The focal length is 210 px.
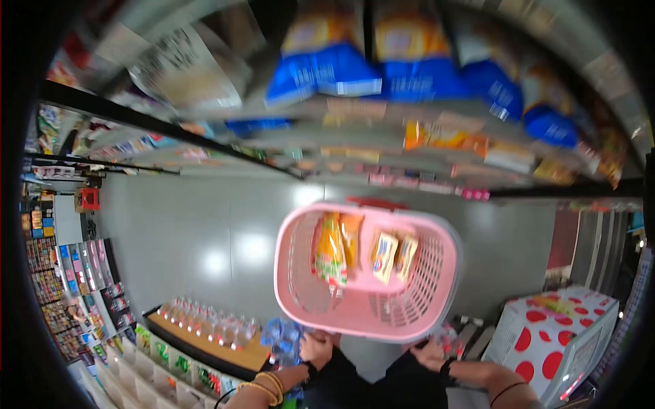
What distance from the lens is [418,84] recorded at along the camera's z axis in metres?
0.160

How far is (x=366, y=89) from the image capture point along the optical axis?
16.0cm

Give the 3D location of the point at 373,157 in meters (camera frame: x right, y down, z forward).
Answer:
(0.088, -0.114, 0.546)

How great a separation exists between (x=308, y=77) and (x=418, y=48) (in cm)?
10.4

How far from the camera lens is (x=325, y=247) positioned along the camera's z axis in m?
0.621

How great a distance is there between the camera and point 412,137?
1.151 feet

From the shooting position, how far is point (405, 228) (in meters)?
0.632

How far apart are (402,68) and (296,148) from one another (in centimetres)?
39.3

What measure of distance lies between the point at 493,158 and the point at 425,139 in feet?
0.541

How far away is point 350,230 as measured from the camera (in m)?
0.636

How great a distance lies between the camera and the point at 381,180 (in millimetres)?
912

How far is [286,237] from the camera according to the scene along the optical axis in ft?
1.469

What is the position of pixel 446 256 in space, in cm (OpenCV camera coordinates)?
(24.1, 12.6, 42.2)

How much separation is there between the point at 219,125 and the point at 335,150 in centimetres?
29.0

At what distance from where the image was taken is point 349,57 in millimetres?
147

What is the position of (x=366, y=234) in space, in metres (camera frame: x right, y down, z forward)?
(0.083, 0.107, 0.647)
